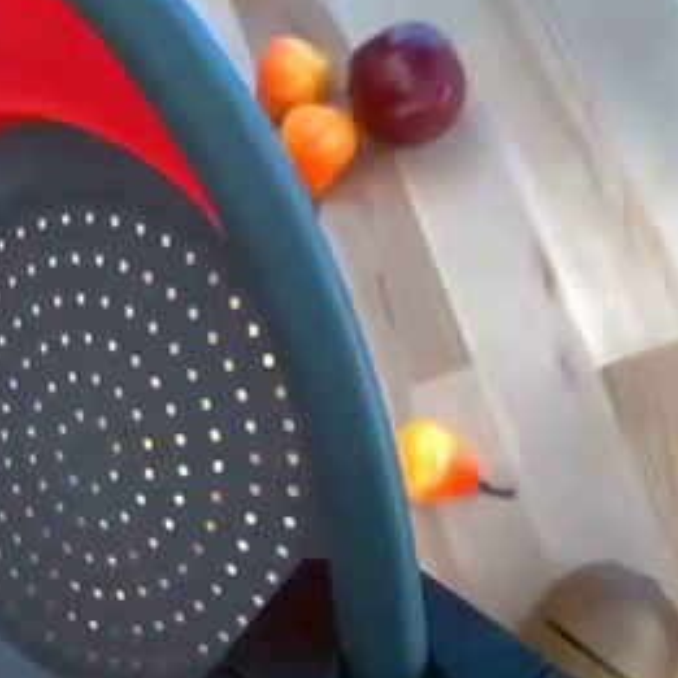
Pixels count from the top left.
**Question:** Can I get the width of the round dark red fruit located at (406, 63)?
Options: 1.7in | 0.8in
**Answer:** 1.7in

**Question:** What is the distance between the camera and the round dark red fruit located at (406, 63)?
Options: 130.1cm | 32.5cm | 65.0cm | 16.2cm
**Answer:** 32.5cm

